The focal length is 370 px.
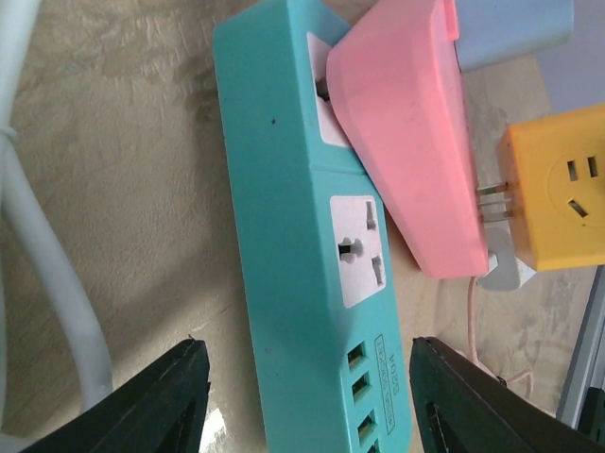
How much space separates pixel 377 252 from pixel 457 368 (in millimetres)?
65

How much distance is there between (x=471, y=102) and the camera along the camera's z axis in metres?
0.25

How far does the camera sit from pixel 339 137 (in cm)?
11.7

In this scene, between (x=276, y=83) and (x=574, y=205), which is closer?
(x=276, y=83)

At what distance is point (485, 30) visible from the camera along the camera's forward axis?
0.503ft

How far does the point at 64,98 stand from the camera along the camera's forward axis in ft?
0.34

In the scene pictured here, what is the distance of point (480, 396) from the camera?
60 millimetres

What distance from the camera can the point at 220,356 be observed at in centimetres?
12.7

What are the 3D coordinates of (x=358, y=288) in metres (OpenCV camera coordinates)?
(0.017, 0.019, 0.118)

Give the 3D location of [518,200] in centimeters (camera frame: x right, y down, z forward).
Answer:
(8.7, -1.1, 14.9)

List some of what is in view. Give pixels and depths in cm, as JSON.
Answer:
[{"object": "teal power strip", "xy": [284, 216], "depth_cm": 10.8}]

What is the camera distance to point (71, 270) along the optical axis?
0.08 metres

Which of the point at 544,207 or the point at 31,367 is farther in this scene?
the point at 544,207

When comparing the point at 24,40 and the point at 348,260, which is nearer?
the point at 24,40

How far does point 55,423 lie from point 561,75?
49.3 cm

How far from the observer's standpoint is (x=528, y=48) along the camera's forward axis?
0.500 ft

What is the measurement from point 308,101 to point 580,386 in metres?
0.39

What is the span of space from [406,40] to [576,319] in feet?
1.20
